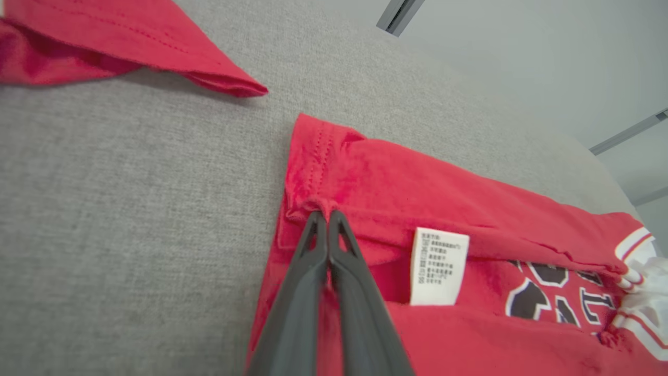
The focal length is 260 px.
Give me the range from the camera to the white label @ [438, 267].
112mm
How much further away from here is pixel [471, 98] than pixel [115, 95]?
190mm
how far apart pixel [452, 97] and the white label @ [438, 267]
221mm
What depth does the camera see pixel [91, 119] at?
97mm
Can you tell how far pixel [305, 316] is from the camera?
63mm
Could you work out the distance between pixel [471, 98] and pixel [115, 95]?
326mm
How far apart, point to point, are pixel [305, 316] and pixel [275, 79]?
140mm
